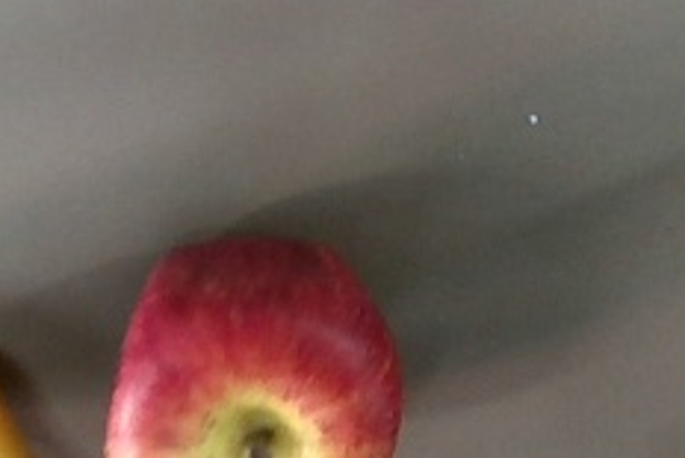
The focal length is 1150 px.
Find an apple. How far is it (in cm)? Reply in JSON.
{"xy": [258, 400], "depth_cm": 23.6}
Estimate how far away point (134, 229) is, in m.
0.284
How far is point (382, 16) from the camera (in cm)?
27.1
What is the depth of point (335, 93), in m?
0.277
